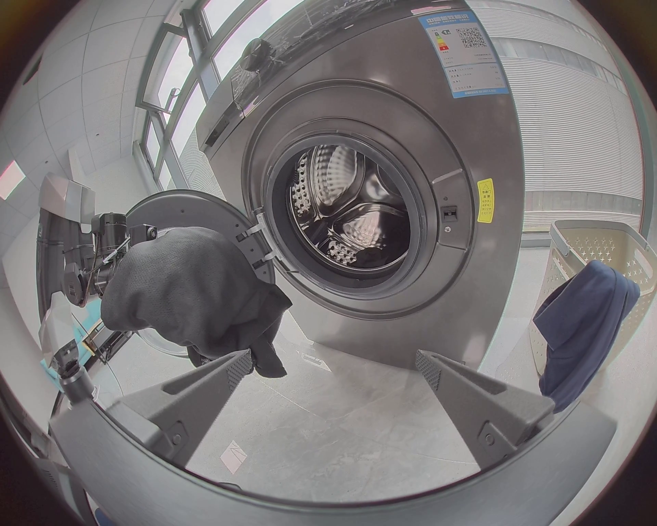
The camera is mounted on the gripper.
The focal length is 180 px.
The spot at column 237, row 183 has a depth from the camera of 0.363 m.
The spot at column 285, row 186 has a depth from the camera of 0.366 m.
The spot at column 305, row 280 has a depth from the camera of 0.454 m.
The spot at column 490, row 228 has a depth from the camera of 0.173 m.
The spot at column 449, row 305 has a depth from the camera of 0.268 m.
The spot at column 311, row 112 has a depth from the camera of 0.209 m.
